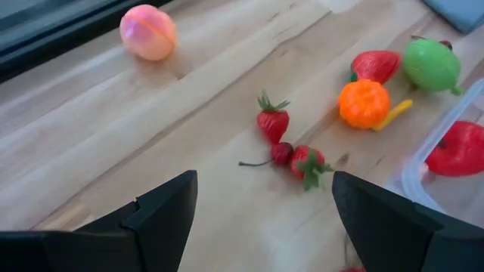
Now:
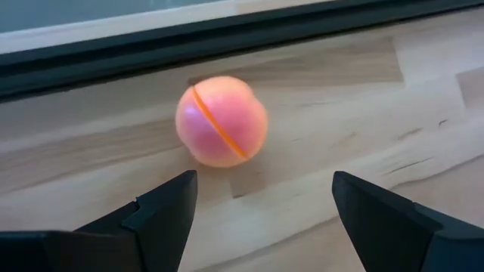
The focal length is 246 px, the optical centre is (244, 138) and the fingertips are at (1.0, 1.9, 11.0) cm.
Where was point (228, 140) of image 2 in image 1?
[160, 33]
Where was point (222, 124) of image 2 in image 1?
[153, 25]
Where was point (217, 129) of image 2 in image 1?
[152, 28]
